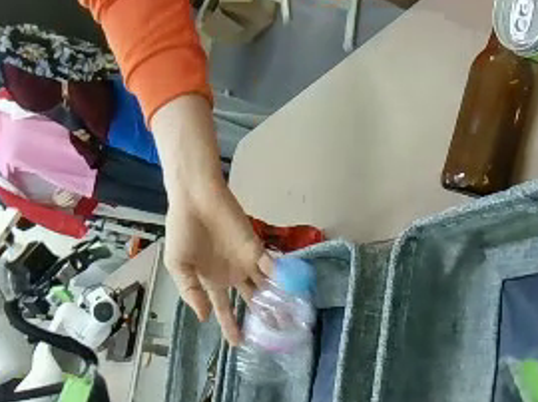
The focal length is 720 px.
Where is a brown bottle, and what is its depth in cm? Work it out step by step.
Location: (495, 108)
Opposite edges: (461, 109), (524, 126)
Apparent span = sqrt((524 - 461)^2 + (126 - 109)^2) = 65 px
Real span: about 5.4 cm
Depth = focal length * real span / apparent span = 720 * 5.4 / 65 = 59.8 cm
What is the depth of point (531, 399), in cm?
12.4
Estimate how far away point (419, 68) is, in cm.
77.0
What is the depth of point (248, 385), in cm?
79.7
